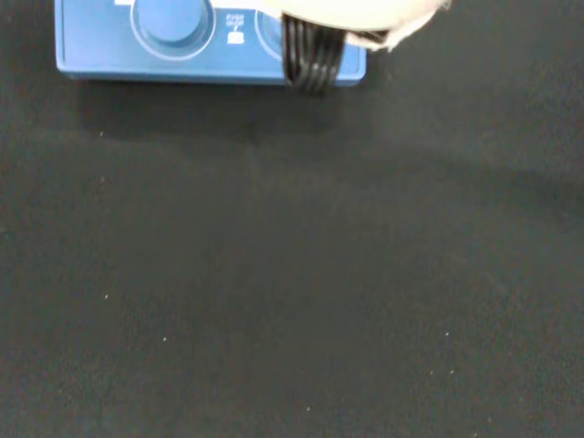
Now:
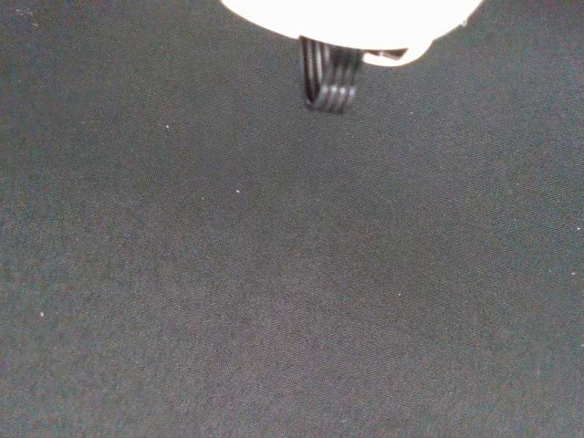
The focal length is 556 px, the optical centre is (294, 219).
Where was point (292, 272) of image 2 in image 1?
[212, 403]
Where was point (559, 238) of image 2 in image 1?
[432, 345]
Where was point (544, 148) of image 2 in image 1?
[403, 274]
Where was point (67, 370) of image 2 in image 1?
out of view
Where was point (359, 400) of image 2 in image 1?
out of view
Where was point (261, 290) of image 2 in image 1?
[187, 423]
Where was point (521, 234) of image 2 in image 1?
[400, 345]
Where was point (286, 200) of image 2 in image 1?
[202, 342]
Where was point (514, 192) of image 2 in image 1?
[387, 311]
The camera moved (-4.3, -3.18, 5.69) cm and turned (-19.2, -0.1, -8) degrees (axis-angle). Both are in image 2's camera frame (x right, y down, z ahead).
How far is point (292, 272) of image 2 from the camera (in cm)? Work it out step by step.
Same point in image 1: (212, 403)
Lens distortion: small
With the camera's turn undone = (212, 403) rotated by (19.2, 0.1, 8) degrees = (206, 199)
Shift in x = 206 - 292 = -86 px
Pixels from centre = 206 - 294 = -88 px
Depth = (focal length · move right - pixels from centre · move ahead) / shift = (556 · (-4.3) - (-88) · 5.69) / (-86) = (-2390.8 - (-500.72)) / (-86) = -1890.08 / (-86) = 22.0 cm
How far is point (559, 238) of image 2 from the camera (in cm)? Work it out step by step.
Same point in image 1: (432, 345)
Lens distortion: small
With the camera's turn undone = (432, 345) rotated by (19.2, 0.1, 8) degrees = (424, 175)
Shift in x = 424 - 559 = -135 px
Pixels from centre = 424 - 294 = 130 px
Depth = (focal length · move right - pixels from centre · move ahead) / shift = (556 · (-4.3) - 130 · 5.69) / (-135) = (-2390.8 - 739.7) / (-135) = -3130.5 / (-135) = 23.2 cm
